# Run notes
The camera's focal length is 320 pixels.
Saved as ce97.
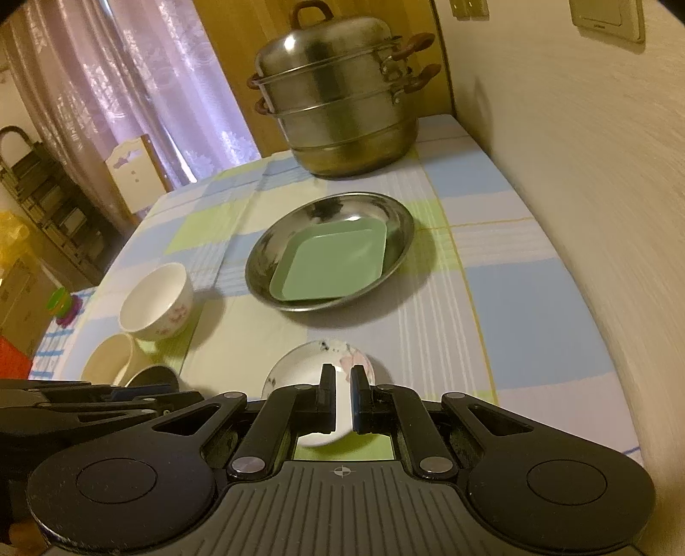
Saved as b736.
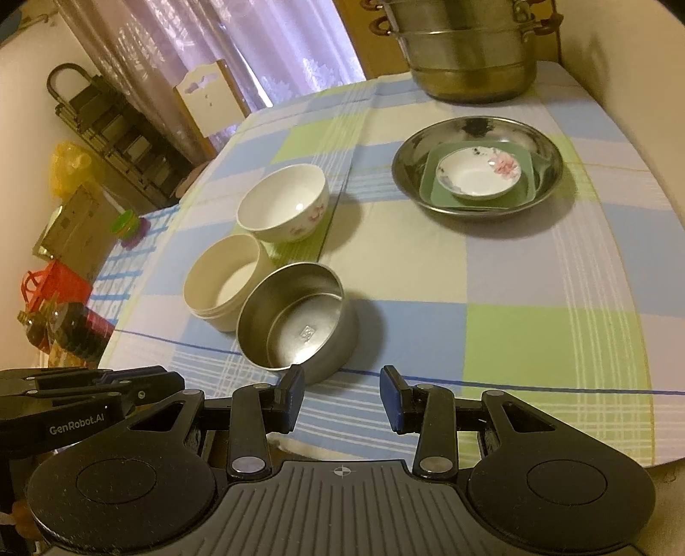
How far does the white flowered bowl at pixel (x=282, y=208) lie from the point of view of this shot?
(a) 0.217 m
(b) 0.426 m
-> b
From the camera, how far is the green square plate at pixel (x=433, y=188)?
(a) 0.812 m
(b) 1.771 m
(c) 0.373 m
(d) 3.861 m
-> c
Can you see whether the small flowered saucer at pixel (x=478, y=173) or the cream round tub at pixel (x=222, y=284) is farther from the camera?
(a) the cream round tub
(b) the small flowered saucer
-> a
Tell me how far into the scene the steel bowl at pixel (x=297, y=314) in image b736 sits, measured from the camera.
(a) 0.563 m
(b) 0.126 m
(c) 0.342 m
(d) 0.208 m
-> c
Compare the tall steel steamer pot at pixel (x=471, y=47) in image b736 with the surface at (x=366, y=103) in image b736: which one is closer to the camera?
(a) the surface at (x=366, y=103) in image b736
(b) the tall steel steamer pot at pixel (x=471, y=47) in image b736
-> b
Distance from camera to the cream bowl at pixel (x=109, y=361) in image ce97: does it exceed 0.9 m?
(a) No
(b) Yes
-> a
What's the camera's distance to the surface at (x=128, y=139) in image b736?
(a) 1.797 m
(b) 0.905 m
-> a
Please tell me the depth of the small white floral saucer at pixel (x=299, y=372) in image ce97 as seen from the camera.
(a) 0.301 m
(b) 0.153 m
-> a
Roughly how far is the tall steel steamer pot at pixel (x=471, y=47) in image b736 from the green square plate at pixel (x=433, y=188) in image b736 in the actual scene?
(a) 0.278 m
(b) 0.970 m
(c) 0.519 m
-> a
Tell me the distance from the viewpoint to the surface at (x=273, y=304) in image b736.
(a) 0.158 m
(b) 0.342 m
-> b
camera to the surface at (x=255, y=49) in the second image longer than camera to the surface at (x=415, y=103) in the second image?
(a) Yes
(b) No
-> a
